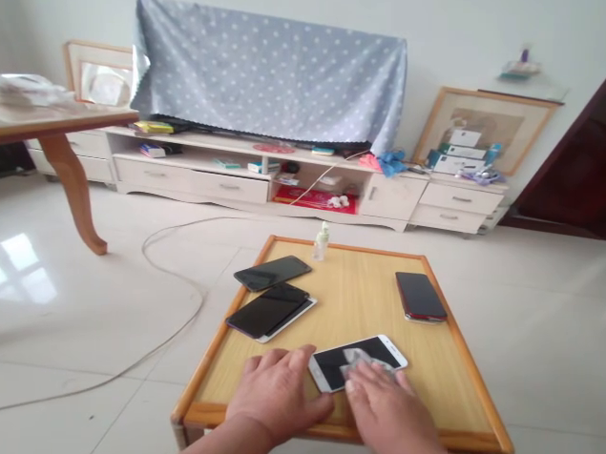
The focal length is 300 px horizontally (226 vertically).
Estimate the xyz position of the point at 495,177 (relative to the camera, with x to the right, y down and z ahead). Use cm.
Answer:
(110.9, -37.6, 166.7)

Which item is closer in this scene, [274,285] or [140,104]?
[274,285]

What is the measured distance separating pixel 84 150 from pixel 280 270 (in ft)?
6.240

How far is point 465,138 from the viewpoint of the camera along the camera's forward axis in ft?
5.657

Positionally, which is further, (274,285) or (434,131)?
(434,131)

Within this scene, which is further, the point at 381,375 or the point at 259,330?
the point at 259,330

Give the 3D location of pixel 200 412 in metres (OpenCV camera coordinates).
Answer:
(-0.127, 0.311, 0.391)

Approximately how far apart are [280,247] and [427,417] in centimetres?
54.0

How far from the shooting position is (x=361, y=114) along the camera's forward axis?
165.8 centimetres

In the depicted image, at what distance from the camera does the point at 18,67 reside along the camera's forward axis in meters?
2.069

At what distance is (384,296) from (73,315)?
1.103 meters

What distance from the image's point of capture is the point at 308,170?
201.7cm

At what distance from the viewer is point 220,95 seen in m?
1.715

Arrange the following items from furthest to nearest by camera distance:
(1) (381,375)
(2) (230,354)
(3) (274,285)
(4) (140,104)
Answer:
(4) (140,104)
(3) (274,285)
(2) (230,354)
(1) (381,375)

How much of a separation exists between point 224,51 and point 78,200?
1.185 metres

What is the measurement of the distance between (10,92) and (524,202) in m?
2.593

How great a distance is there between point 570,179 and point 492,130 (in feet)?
2.366

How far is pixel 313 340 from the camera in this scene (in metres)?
0.507

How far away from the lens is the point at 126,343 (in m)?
1.003

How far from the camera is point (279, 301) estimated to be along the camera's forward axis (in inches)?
22.67

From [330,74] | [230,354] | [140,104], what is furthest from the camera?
[140,104]

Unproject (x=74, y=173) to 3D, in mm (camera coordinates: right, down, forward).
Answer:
(-792, -249, 1146)

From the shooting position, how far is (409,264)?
763 millimetres
